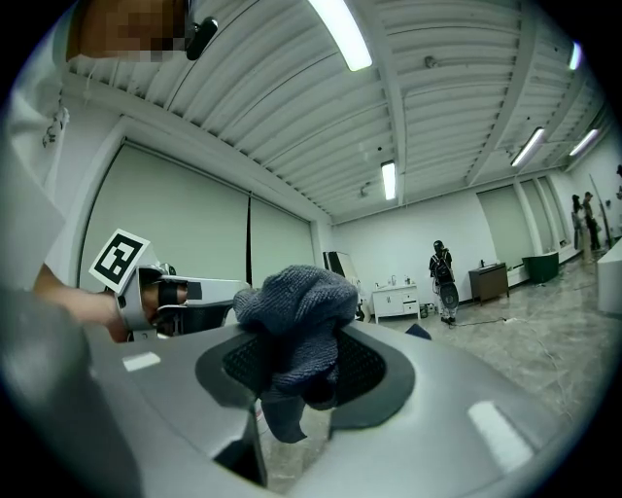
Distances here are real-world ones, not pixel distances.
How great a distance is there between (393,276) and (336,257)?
1.571 metres

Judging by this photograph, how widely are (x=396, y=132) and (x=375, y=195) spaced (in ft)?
6.282

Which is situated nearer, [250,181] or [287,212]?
[250,181]

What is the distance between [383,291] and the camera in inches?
123.48

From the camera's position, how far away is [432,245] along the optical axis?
3067mm

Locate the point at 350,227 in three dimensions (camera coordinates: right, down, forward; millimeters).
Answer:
(1183, -573, 4265)

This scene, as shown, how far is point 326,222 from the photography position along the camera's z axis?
13.423ft

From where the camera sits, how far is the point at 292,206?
2822 mm

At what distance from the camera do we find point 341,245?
433.4 centimetres

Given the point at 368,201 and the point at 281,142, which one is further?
the point at 368,201

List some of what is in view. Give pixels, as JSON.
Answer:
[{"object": "cloth", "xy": [295, 302]}]

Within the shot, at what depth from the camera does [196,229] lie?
1397 mm

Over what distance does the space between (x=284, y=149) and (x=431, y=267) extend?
332.3cm

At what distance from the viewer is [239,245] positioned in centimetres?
187.6

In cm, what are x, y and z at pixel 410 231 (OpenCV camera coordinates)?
(261.4, -40.1, 340.1)

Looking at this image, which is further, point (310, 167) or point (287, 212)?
point (287, 212)

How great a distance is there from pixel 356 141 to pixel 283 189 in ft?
4.643

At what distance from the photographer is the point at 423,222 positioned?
127.95 inches
